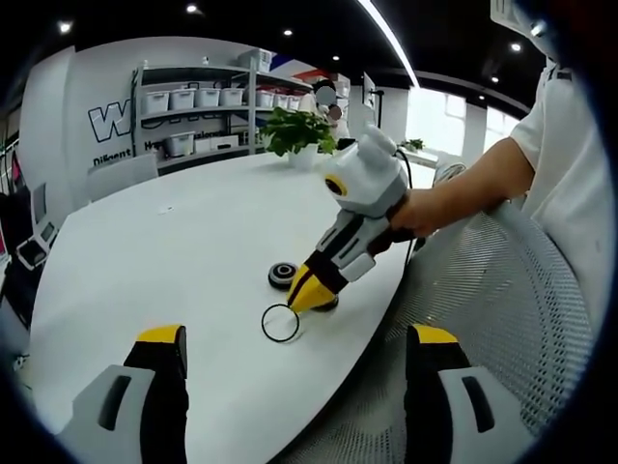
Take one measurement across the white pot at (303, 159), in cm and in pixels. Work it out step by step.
Physical span ≈ 14.0 cm
Edges: (288, 157), (317, 157)
Apparent span = 317 - 288 = 29 px
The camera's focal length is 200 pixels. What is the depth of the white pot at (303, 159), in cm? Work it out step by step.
Distance = focal length * physical span / apparent span = 200 * 14.0 / 29 = 96.6 cm
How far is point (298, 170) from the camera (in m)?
0.916
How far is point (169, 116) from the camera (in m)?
1.586
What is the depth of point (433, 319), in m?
0.192
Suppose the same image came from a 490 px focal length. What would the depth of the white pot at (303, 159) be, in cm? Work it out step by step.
Distance = focal length * physical span / apparent span = 490 * 14.0 / 29 = 236.6 cm
